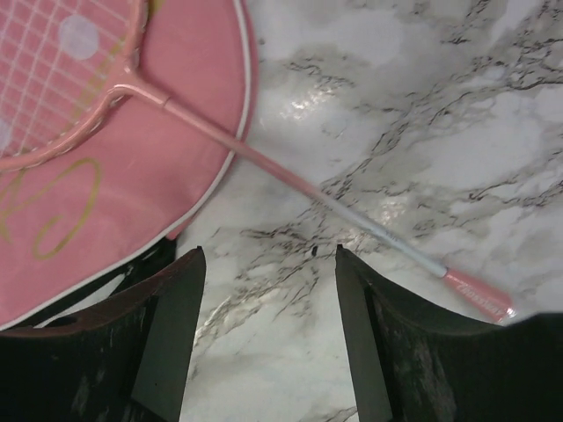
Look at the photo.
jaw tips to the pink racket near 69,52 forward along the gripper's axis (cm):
10.2
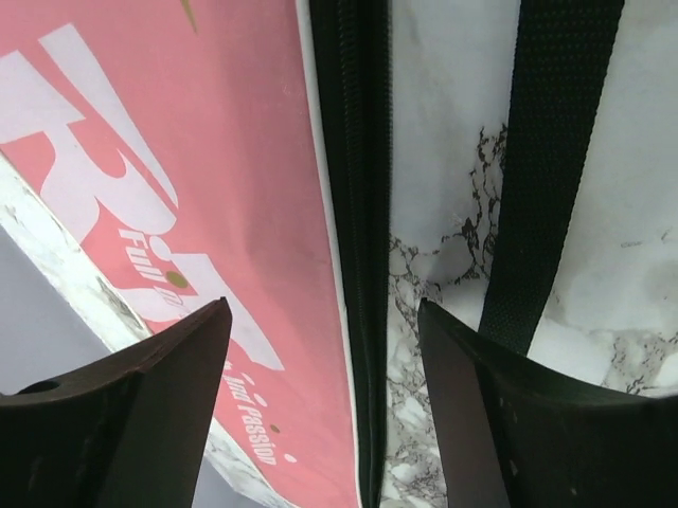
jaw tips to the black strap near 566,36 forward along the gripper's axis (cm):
1.0
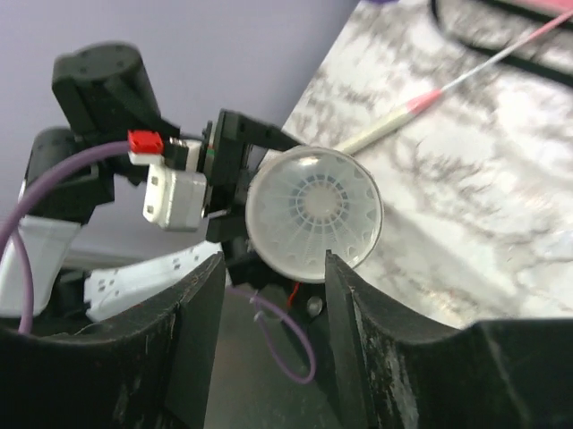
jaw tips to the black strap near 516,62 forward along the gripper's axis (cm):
32.8
